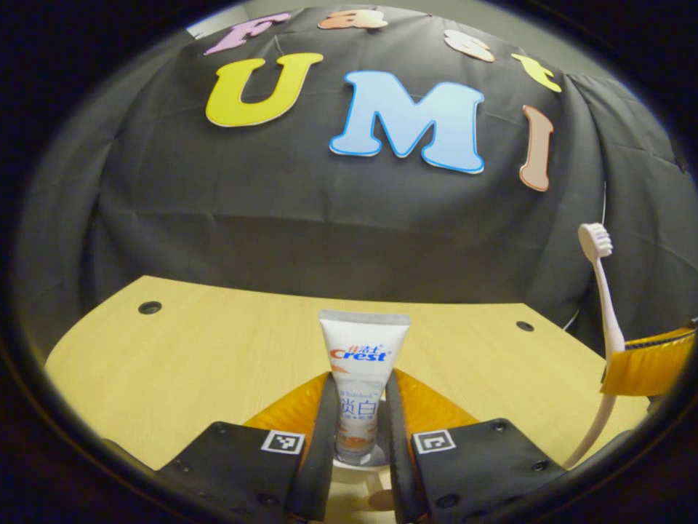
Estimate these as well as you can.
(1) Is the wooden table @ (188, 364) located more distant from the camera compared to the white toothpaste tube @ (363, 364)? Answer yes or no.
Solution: yes
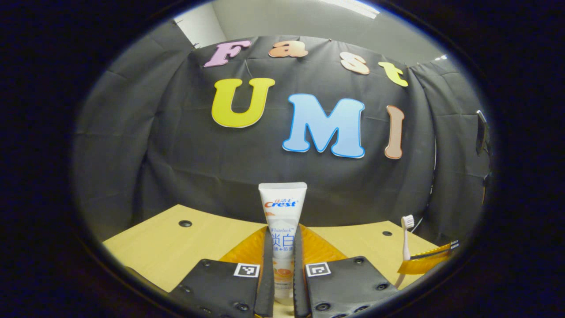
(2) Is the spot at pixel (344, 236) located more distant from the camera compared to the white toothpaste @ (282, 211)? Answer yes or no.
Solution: yes
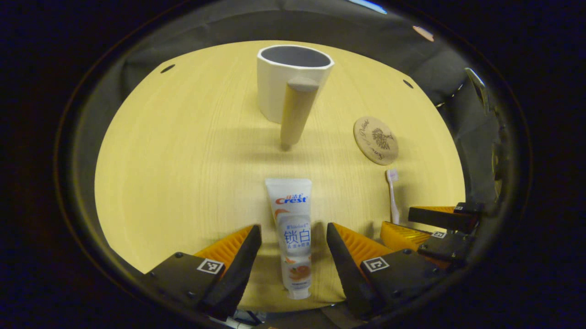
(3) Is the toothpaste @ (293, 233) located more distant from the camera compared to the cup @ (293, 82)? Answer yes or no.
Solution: yes
